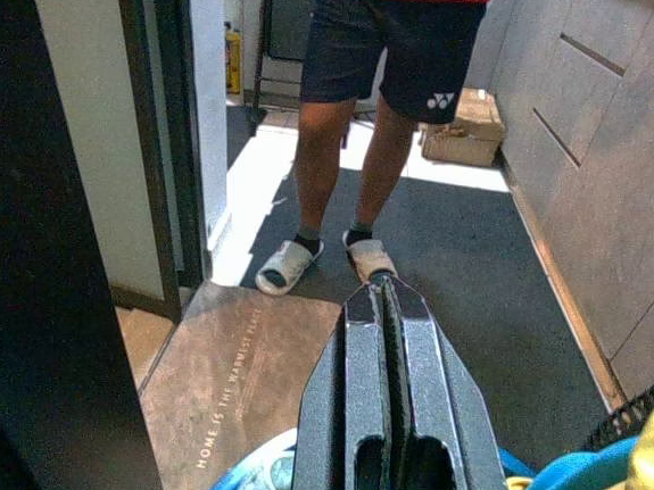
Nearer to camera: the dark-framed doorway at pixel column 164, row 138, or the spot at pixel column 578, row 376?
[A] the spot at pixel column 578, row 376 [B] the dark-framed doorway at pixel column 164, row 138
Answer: [B]
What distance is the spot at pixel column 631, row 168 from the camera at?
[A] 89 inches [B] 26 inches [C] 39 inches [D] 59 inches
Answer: [C]
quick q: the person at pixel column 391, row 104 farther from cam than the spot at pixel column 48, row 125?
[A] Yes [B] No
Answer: [A]
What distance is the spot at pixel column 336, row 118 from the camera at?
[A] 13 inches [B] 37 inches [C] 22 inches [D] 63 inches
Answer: [B]
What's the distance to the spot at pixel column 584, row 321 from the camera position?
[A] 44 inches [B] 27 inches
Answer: [A]
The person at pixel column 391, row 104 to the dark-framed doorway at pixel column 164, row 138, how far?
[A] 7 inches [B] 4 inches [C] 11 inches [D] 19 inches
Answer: [D]
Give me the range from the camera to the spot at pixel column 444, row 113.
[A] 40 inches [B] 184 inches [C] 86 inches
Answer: [A]
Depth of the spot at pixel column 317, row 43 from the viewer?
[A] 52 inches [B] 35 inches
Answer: [B]
